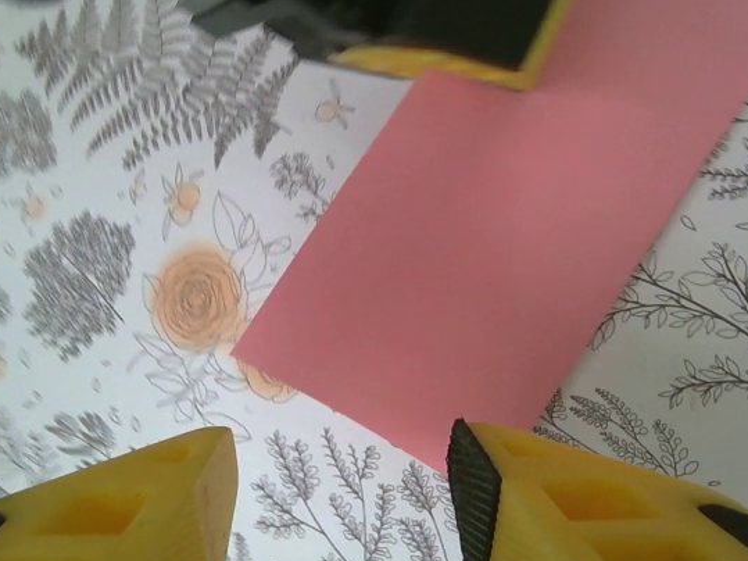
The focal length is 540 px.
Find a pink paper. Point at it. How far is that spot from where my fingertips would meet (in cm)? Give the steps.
Where the fingertips would meet: pixel (346, 449), depth ≈ 9.3 cm
Pink paper: pixel (461, 271), depth ≈ 17.7 cm
Ahead = object depth - fingertip depth = 17.7 - 9.3 = 8.4 cm
Right of the fingertips ≈ 3.8 cm
Down from the fingertips ≈ -2.6 cm
Straight-line distance = √(ahead² + right² + down²) = √(8.4² + 3.8² + (-2.6)²) = 9.6 cm
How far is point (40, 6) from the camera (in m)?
0.27
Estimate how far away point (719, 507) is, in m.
0.06
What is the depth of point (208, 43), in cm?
23.9
